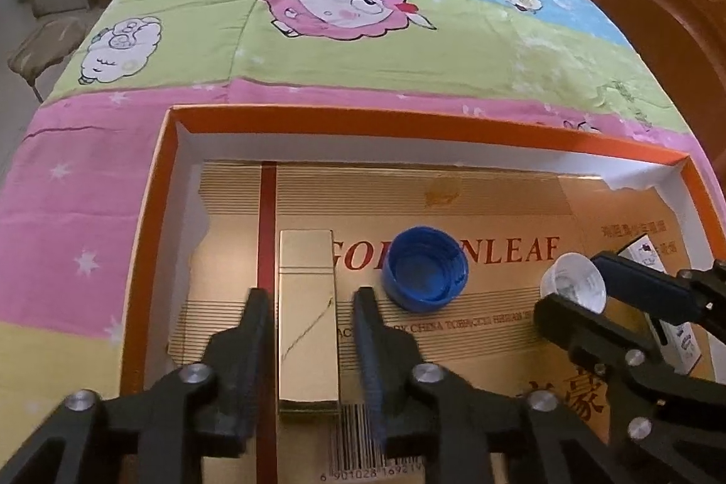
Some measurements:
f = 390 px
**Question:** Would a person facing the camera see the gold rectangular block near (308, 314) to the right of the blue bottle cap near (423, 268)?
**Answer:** yes

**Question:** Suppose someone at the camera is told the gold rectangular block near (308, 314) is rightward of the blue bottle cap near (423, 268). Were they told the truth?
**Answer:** no

